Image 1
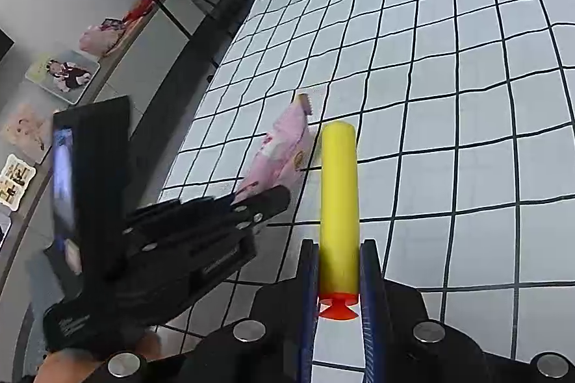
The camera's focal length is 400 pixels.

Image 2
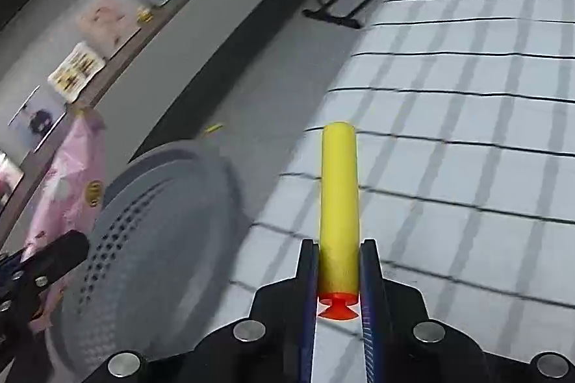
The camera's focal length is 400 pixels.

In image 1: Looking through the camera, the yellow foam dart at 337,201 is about 13.1 cm away.
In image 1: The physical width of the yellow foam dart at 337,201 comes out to 1.3 cm.
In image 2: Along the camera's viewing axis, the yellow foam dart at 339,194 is 13.3 cm out.
